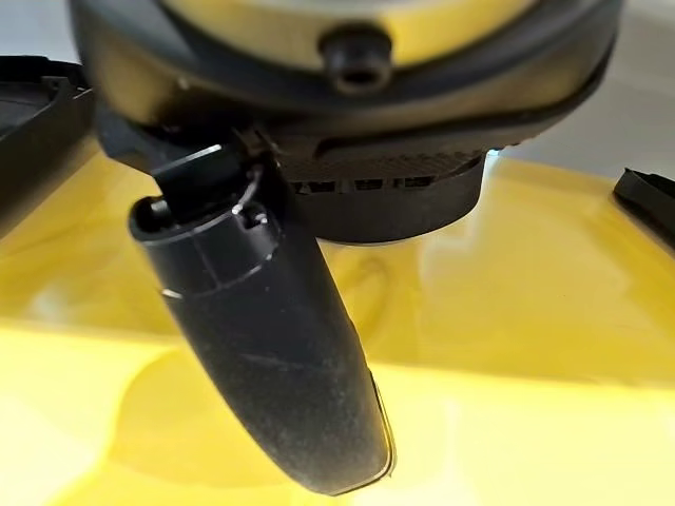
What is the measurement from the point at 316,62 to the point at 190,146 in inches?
0.95

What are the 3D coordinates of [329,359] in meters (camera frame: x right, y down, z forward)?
(-0.001, 0.019, 0.061)

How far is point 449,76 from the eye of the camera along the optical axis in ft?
0.143

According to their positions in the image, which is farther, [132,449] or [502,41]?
[132,449]

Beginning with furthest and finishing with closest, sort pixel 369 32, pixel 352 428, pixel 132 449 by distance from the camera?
pixel 132 449 → pixel 352 428 → pixel 369 32

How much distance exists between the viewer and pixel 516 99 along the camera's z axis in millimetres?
48

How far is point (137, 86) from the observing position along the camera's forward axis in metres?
0.048

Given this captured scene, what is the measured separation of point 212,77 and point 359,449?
0.078 meters

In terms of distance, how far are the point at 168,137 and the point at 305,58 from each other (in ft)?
0.087

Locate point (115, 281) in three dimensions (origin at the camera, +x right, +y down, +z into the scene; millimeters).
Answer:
(-106, 9, 152)

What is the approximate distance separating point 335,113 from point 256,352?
41 millimetres

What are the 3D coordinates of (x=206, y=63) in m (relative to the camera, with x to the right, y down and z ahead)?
(-0.018, -0.027, 0.043)

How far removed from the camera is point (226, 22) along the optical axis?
3.9 centimetres

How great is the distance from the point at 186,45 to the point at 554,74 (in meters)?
0.051

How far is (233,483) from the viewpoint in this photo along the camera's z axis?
0.327 feet

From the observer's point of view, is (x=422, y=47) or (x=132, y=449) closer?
(x=422, y=47)

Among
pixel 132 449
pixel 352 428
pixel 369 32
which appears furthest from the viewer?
pixel 132 449

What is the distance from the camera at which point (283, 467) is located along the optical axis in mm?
73

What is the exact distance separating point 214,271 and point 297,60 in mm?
32

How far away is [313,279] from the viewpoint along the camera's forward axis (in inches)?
2.28

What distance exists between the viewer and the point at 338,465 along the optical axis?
7.2cm

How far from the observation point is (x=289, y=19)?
0.039m
